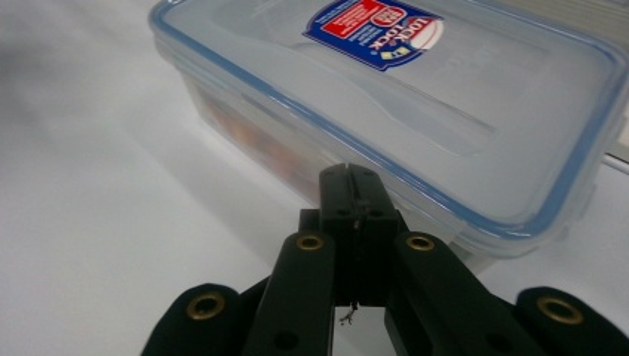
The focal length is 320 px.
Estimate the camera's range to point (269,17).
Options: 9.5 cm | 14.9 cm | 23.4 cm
14.9 cm
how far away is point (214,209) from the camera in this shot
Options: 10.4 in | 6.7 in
6.7 in
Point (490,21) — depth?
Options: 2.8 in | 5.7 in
5.7 in
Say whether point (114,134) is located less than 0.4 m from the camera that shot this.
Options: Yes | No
Yes
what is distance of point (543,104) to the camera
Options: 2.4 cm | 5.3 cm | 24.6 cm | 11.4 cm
11.4 cm
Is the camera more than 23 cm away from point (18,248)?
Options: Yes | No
No
